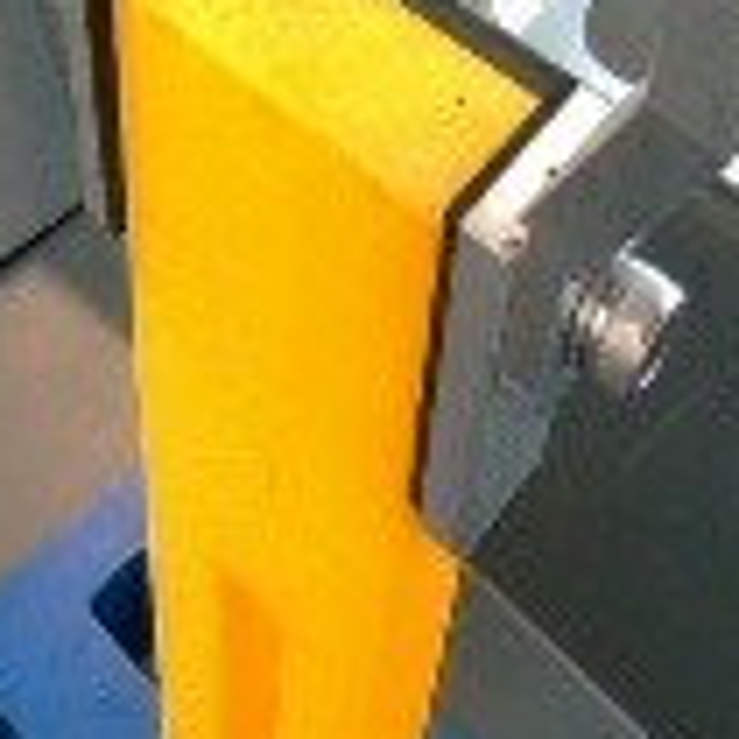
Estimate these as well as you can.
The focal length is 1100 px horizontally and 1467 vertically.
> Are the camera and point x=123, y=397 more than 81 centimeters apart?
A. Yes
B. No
B
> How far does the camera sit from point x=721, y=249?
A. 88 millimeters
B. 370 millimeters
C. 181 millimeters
B
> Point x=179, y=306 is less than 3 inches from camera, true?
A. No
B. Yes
A
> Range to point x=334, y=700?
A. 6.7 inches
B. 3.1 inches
A
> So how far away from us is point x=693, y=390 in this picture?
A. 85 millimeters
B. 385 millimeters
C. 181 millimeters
B
